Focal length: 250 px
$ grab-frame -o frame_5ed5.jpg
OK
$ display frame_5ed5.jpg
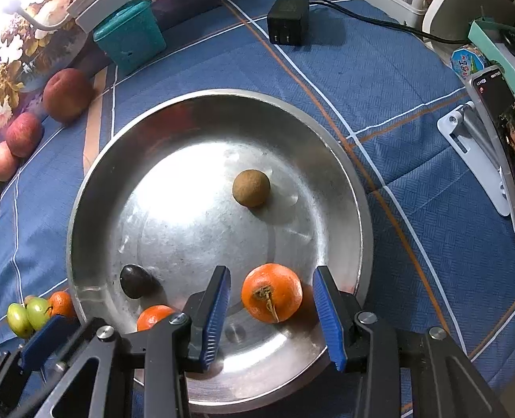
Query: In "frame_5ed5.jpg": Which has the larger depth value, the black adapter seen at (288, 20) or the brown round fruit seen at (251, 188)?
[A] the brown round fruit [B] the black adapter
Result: [B]
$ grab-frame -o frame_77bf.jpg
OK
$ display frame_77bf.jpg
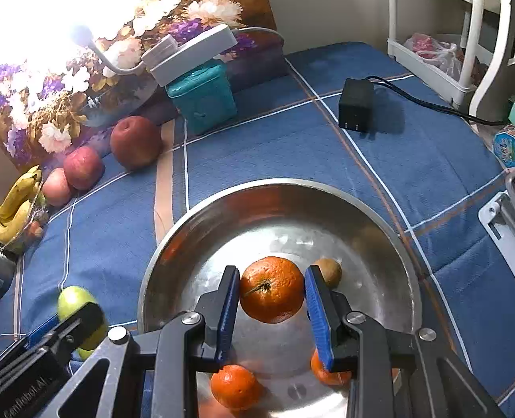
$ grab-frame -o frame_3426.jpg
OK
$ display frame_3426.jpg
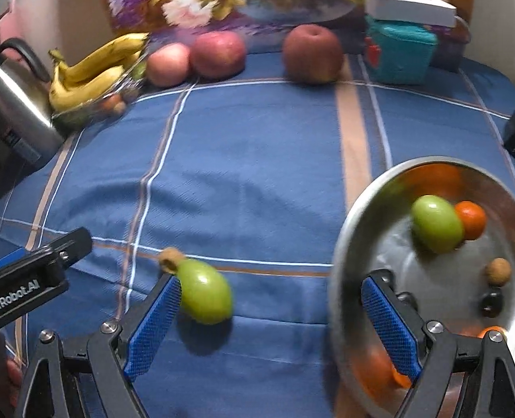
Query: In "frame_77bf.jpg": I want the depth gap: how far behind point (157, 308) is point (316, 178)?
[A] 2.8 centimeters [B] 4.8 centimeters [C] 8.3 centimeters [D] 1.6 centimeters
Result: [B]
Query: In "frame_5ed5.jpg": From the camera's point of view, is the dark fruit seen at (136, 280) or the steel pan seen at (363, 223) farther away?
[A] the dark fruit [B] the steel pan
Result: [A]
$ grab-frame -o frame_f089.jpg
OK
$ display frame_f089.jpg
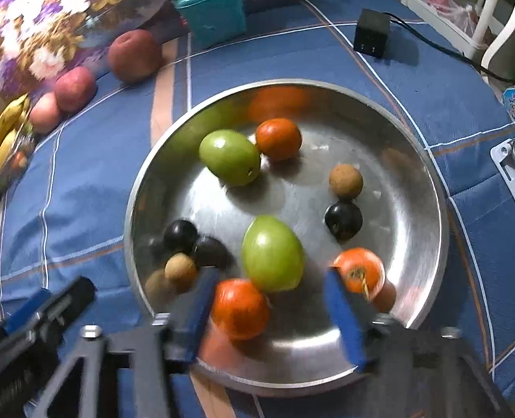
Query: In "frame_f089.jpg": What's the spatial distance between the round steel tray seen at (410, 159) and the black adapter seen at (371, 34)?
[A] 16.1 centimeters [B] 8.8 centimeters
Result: [A]
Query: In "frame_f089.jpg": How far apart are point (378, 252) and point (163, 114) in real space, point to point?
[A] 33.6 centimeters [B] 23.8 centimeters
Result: [B]
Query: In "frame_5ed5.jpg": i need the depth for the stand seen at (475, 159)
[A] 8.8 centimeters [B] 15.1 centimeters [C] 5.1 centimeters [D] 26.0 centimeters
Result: [B]
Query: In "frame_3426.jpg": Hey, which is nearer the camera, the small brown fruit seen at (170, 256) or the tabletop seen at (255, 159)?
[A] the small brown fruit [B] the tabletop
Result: [A]
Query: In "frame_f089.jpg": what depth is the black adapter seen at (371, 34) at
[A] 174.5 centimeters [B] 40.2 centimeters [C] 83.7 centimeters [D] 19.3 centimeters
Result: [D]
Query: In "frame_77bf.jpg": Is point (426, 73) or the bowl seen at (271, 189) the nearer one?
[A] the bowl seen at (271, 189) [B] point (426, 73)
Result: [A]
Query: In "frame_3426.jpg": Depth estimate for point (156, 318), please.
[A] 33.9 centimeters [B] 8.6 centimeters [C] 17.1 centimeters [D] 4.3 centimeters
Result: [B]
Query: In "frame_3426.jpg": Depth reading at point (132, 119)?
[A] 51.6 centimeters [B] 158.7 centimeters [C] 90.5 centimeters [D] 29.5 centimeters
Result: [D]
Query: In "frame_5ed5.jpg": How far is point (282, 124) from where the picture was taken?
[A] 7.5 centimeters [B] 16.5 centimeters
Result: [B]
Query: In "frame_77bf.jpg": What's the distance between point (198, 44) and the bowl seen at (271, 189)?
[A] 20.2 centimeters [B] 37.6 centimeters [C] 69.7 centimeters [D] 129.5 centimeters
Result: [A]
